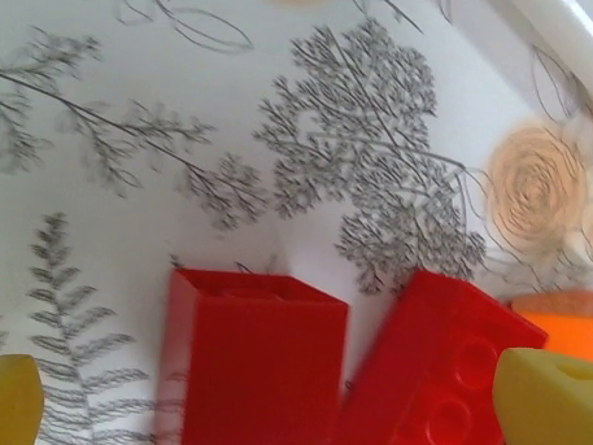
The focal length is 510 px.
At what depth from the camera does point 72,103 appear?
0.355 ft

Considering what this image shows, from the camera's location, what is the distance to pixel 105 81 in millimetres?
111

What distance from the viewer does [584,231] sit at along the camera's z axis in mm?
172

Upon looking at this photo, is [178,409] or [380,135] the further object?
[380,135]

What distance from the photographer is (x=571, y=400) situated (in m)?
0.08

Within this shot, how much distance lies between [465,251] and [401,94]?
5.0cm

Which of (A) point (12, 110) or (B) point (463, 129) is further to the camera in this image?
(B) point (463, 129)

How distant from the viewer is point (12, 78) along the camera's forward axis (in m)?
0.10

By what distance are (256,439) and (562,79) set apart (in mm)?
142

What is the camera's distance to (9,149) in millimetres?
104

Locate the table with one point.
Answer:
[33,136]

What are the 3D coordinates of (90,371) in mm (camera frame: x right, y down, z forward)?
(-48, 34, 115)

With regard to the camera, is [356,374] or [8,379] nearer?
[8,379]

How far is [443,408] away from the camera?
0.418 feet

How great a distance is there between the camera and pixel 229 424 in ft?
0.32

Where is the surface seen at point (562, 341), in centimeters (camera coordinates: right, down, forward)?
(7.2, 3.2, 14.5)

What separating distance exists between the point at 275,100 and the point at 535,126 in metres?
0.09
